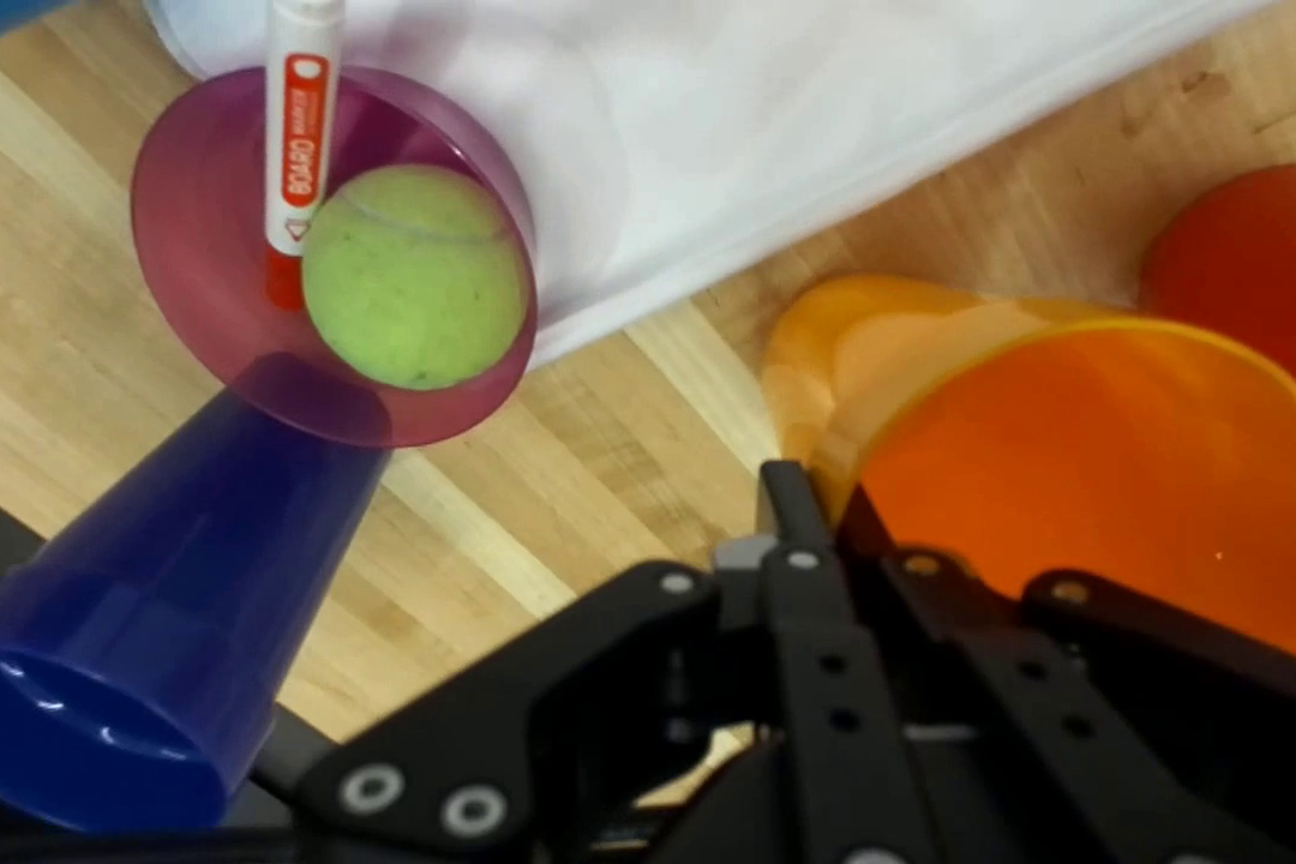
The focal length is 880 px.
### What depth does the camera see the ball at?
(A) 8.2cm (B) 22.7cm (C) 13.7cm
(B)

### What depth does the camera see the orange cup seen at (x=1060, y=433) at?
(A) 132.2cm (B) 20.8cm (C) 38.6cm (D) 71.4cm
(B)

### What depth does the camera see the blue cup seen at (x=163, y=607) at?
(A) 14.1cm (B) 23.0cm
(B)

